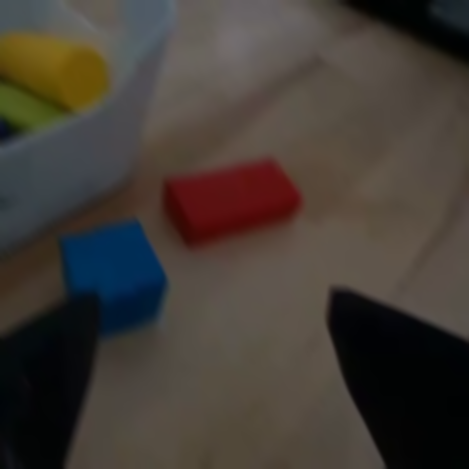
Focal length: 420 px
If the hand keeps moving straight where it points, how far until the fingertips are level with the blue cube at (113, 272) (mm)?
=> about 35 mm
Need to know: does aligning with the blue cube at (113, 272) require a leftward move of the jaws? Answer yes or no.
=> yes
